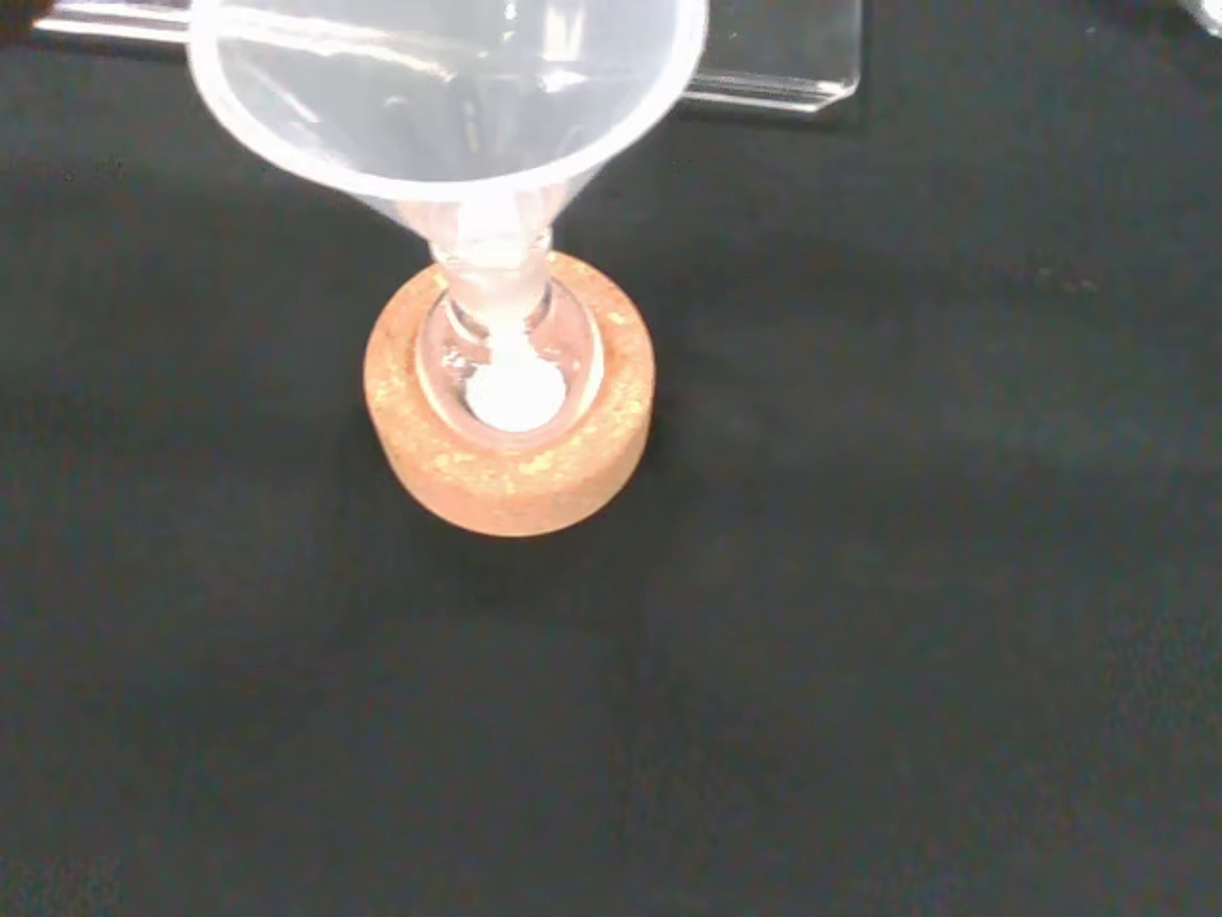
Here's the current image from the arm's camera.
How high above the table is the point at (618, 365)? 1.1 inches
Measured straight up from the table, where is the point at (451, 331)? 1.9 inches
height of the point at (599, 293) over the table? 1.1 inches
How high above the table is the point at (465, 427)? 1.2 inches
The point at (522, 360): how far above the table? 1.8 inches
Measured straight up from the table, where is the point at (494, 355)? 1.9 inches
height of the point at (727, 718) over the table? 0.0 inches
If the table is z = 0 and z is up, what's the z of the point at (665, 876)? 0.0 inches
